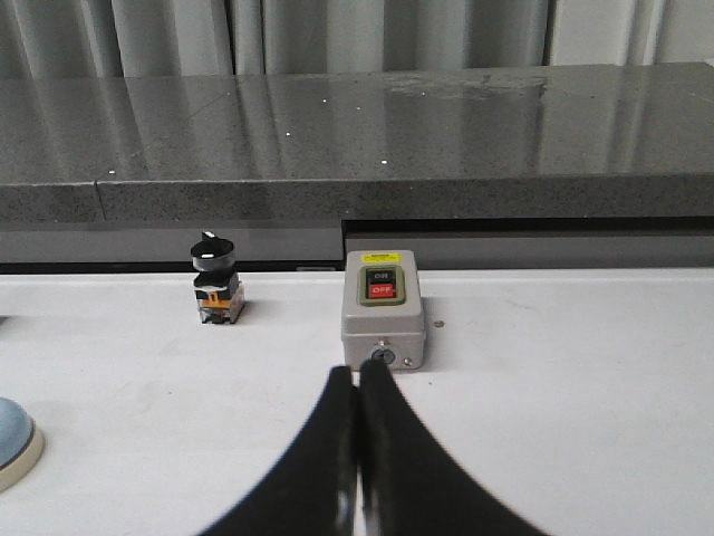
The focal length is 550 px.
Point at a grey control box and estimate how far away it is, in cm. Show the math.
Position in the image: (383, 312)
Endpoints: (343, 309), (422, 309)
Size in the image = 422 − 343 = 79 px
Physical size ≈ 5.5 cm
Depth = focal length × physical size / size in the image = 550 × 5.5 / 79 = 38.3 cm
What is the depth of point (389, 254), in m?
0.453
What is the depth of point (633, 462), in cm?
31.9
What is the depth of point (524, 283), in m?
0.504
